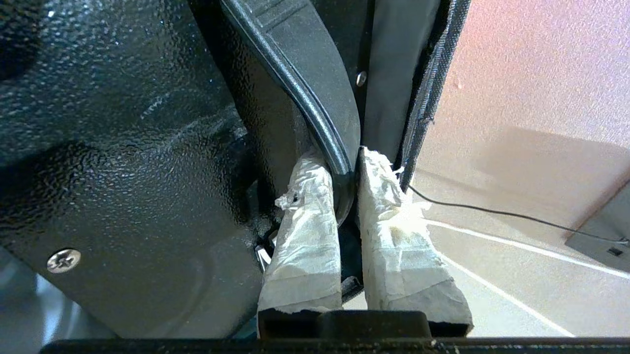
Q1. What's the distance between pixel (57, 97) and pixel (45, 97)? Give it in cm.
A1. They're about 0.3cm apart.

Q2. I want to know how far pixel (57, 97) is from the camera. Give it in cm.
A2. Somewhere near 8.9cm.

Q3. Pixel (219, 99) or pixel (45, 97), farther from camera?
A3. Looks like pixel (219, 99).

